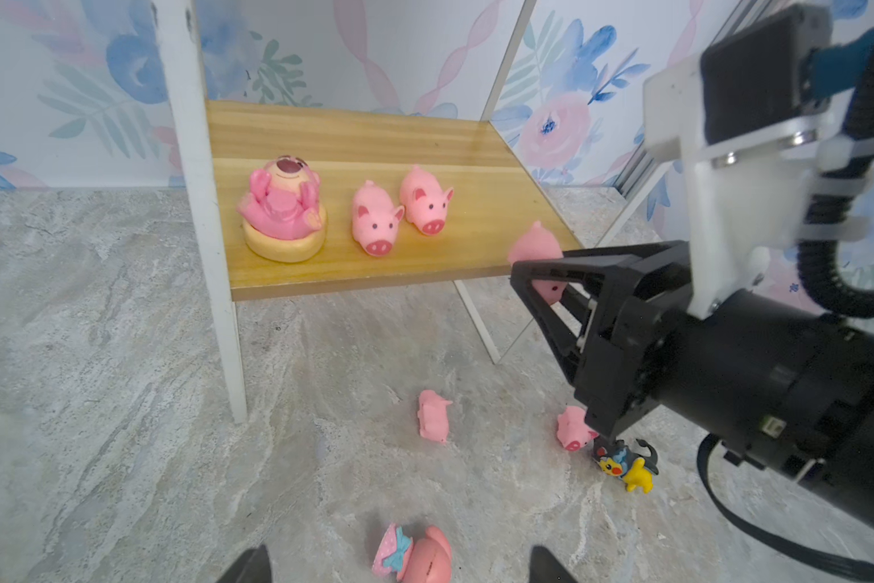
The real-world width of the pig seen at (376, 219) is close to three centimetres.
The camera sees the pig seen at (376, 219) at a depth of twenty-four centimetres.
